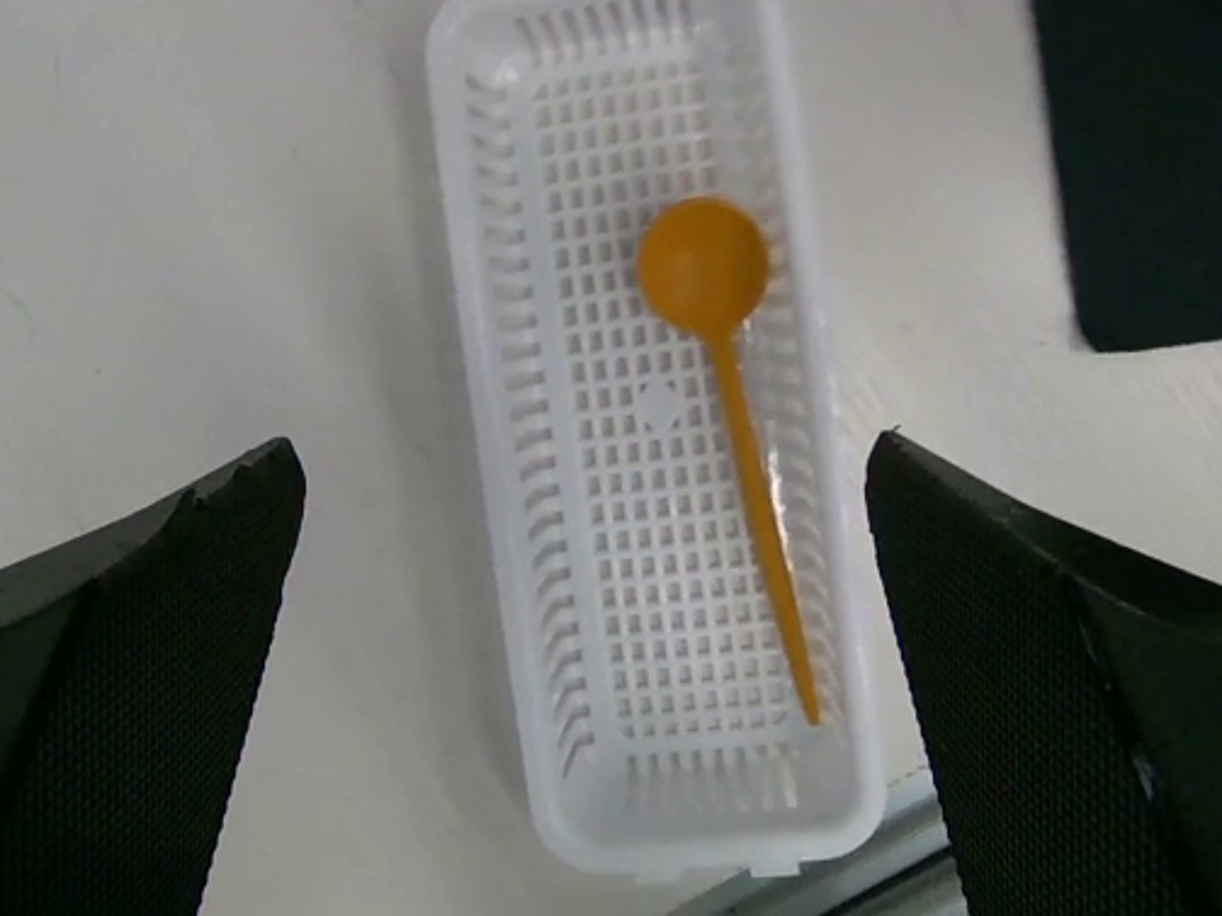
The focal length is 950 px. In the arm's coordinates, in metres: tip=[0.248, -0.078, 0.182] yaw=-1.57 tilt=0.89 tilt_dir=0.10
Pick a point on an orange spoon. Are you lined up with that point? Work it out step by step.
Orange spoon: pixel (730, 406)
Where the gripper would land if it went straight down: (651, 394)
Error right in the image ~ 0.026 m
Error up in the image ~ -0.004 m
Image right, in the arm's axes = (cos(yaw), sin(yaw)) = (cos(-1.57), sin(-1.57)) = (0.001, -1.000)
Image up, in the arm's axes = (-sin(yaw), cos(yaw)) = (1.000, 0.001)
Move = error right * image right + error up * image up = 0.026 * (0.001, -1.000) + (-0.004) * (1.000, 0.001) = (-0.004, -0.026) m
Goal = tip + move = (0.248, -0.078) + (-0.004, -0.026) = (0.244, -0.104) m
Length of the move = sqrt((-0.004)**2 + (-0.026)**2) = 0.026 m
Lined up (within 0.02 m)? 0.026 >= 0.02, so no
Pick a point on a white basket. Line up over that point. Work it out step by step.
White basket: pixel (499, 479)
Where the gripper would land if it went straight down: (651, 394)
Error right in the image ~ -0.045 m
Error up in the image ~ -0.024 m
Image right, in the arm's axes = (cos(yaw), sin(yaw)) = (cos(-1.57), sin(-1.57)) = (0.001, -1.000)
Image up, in the arm's axes = (-sin(yaw), cos(yaw)) = (1.000, 0.001)
Move = error right * image right + error up * image up = -0.045 * (0.001, -1.000) + (-0.024) * (1.000, 0.001) = (-0.024, 0.045) m
Goal = tip + move = (0.248, -0.078) + (-0.024, 0.045) = (0.224, -0.033) m
Length of the move = sqrt((-0.024)**2 + 0.045**2) = 0.051 m
Lined up already (within 0.02 m)? 0.051 >= 0.02, so no
